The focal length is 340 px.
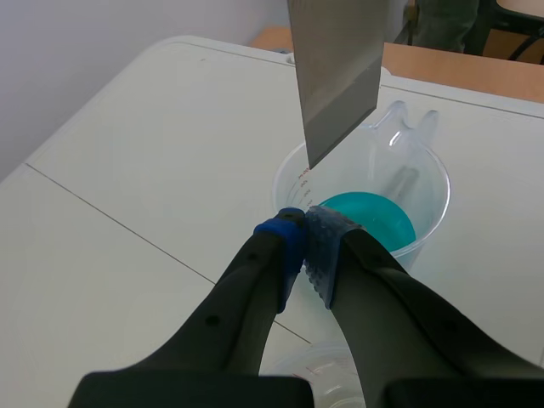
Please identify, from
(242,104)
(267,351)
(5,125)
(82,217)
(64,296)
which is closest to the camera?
(267,351)

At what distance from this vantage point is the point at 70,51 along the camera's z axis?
51.3 centimetres

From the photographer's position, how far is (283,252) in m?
0.098

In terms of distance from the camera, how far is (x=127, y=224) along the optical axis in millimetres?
324

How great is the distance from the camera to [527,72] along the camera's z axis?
593mm

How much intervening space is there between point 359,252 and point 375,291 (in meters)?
0.013

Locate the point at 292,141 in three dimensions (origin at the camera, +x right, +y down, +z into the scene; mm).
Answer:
(18, -69, 334)

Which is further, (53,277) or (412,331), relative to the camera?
(53,277)

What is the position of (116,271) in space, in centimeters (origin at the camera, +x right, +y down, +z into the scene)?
(-14.2, 5.5, 29.8)

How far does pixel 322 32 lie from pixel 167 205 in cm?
26.0

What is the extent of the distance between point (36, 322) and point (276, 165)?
0.833 feet

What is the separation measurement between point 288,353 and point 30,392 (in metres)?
0.204

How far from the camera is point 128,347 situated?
258 millimetres

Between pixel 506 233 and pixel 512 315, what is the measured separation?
0.195 feet

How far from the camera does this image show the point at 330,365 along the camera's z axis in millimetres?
218

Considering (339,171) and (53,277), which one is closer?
(339,171)

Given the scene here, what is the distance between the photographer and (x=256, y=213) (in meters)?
0.298

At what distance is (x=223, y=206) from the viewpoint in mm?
311

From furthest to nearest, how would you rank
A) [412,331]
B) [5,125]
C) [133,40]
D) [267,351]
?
1. [133,40]
2. [5,125]
3. [267,351]
4. [412,331]

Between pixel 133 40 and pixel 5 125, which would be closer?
pixel 5 125

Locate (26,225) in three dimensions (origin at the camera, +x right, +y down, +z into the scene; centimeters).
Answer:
(-26.6, 1.6, 35.5)

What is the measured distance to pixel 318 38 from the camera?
4.02 inches

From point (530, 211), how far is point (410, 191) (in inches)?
3.68
